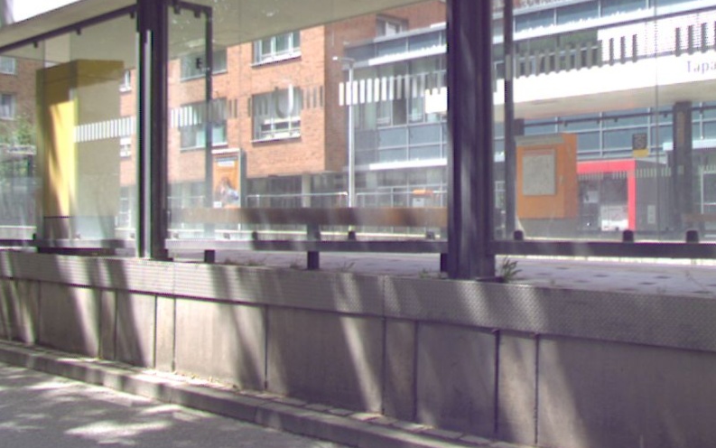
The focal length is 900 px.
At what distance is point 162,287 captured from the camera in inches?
298

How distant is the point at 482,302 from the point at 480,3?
1714 millimetres

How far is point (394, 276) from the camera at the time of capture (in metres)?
6.17

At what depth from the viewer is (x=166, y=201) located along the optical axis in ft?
25.4

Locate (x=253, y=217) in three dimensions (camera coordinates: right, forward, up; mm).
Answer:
(-795, 7041, 58)

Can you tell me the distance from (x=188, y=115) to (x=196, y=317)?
1620 millimetres

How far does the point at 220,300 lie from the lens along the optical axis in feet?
22.9

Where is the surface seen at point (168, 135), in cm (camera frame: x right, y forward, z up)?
(-161, 786, 74)

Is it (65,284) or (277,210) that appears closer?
(277,210)

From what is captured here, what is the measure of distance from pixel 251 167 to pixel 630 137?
3248 mm

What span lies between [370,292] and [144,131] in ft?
10.2

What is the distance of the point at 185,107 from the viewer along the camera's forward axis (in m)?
7.63

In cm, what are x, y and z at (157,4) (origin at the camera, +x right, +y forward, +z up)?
(-170, 782, 183)

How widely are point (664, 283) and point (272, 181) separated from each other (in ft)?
9.90

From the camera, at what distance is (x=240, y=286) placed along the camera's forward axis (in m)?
6.80

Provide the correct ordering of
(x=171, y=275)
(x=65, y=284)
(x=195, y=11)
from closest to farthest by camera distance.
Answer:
(x=171, y=275) < (x=195, y=11) < (x=65, y=284)

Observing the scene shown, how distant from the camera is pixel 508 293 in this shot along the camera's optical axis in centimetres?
500

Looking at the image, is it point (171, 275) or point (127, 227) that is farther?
point (127, 227)

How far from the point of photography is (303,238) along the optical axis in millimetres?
6529

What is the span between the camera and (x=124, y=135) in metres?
8.39

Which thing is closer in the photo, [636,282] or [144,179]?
[636,282]

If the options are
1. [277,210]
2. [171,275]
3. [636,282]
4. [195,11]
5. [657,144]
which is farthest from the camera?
[195,11]

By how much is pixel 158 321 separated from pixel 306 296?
1.87 metres
